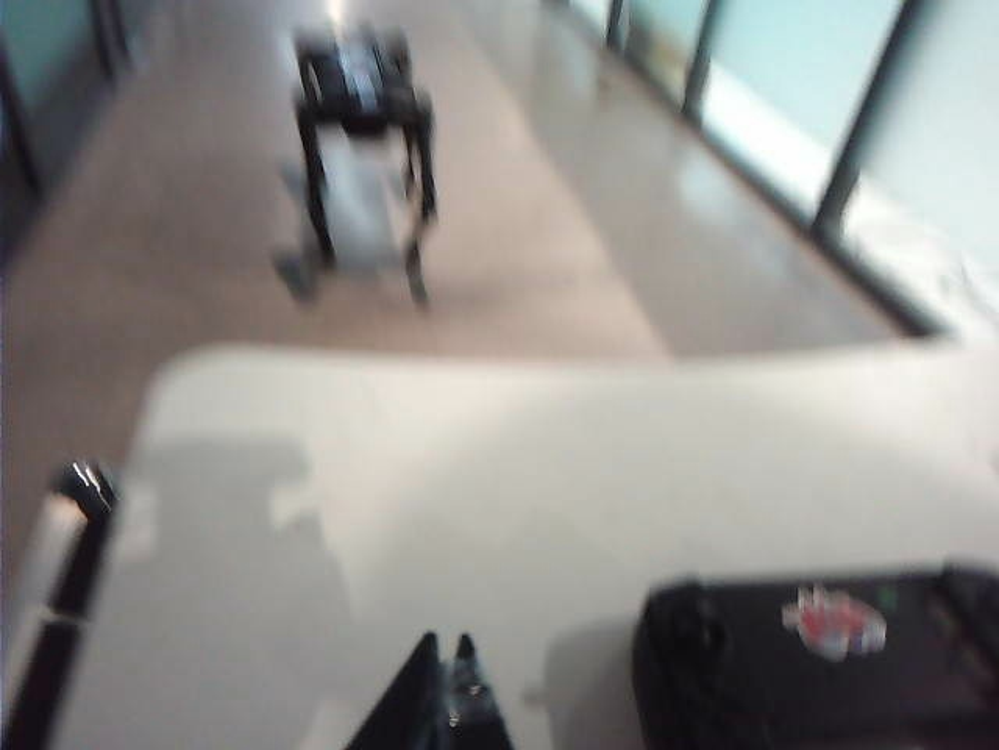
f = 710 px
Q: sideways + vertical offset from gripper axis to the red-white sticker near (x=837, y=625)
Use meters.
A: In the gripper frame, pointing the fingers straight at the red-white sticker near (x=837, y=625) calls for a shift of 0.168 meters right and 0.200 meters down.
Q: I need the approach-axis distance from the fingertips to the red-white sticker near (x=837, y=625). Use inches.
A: Counting only the direction the gripper points, the red-white sticker near (x=837, y=625) is ahead of the jaw tips by 7.3 inches.
